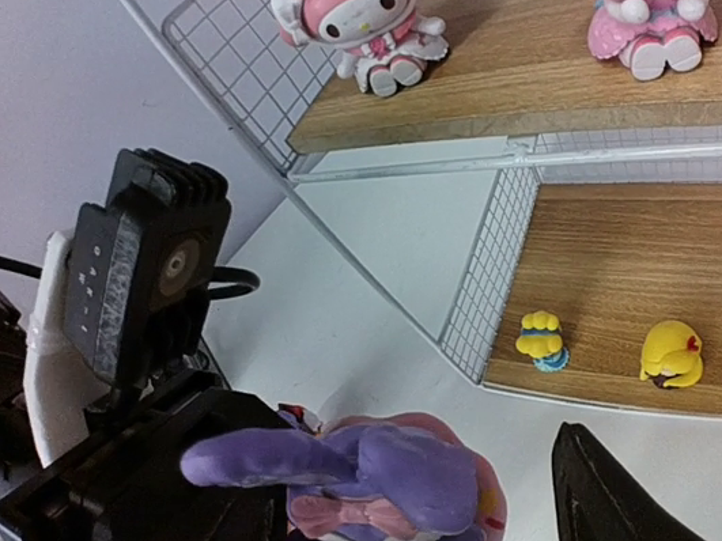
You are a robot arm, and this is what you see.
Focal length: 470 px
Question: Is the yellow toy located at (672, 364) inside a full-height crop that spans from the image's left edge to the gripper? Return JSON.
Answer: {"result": "no"}

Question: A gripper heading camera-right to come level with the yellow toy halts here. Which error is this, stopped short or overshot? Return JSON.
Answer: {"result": "stopped short"}

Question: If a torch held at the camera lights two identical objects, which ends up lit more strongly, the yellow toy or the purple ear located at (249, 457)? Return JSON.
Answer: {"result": "the purple ear"}

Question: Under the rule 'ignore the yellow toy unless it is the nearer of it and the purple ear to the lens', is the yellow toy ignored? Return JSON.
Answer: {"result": "yes"}

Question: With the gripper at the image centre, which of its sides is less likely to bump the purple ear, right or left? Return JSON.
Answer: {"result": "right"}

